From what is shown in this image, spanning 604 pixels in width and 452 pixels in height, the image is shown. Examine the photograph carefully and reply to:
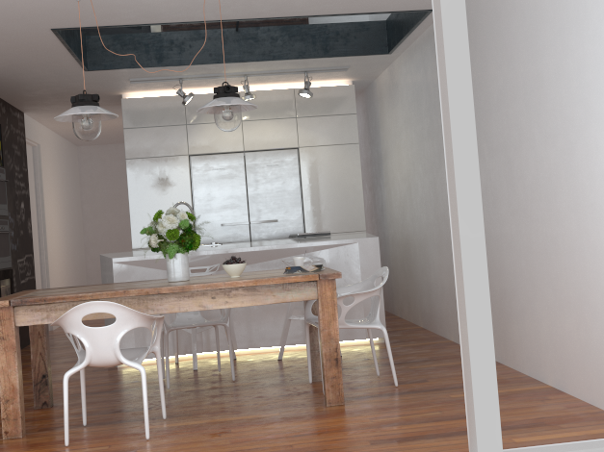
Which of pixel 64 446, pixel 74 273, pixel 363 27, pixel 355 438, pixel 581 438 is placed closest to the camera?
pixel 581 438

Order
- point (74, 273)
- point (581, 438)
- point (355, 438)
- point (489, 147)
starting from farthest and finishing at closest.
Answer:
point (74, 273) > point (489, 147) > point (355, 438) > point (581, 438)

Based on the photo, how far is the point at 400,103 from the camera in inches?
314

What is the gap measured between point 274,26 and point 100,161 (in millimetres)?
6301

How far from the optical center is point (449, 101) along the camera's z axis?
9.43 ft

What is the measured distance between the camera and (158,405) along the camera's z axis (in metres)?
5.16

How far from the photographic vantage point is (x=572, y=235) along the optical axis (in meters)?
4.33

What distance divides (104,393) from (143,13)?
254 cm

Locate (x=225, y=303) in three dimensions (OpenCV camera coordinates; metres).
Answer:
(-0.42, 0.42, 4.69)

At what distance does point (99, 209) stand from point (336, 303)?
356 inches

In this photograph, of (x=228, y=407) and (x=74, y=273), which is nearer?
(x=228, y=407)

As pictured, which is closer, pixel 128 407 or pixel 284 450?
pixel 284 450

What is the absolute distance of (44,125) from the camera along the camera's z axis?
34.7 ft

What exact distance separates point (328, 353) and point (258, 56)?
3.62m

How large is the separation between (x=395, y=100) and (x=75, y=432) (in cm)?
474

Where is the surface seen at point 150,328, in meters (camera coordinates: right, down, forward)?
(-0.79, 0.54, 4.49)

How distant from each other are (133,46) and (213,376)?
3101mm

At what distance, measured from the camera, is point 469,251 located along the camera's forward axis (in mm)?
2876

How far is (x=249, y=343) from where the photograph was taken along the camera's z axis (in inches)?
272

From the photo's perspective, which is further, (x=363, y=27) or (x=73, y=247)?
(x=73, y=247)

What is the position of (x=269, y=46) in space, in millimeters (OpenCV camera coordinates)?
(-291, -1598, 7562)

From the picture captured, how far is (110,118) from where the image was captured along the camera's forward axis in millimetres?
5194

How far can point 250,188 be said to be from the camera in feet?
28.8
